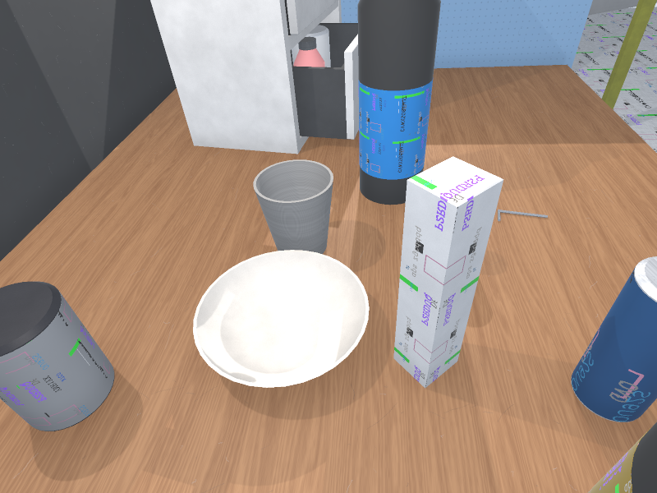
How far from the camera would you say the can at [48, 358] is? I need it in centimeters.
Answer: 30.1
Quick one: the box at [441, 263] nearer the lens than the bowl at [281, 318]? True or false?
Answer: True
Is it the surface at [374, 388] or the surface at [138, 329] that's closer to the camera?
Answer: surface at [374, 388]
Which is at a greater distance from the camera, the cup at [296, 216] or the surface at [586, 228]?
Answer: surface at [586, 228]
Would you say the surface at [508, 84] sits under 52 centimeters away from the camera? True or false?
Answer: False
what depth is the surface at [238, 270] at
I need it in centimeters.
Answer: 43.6
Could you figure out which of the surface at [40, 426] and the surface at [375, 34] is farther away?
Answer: surface at [375, 34]
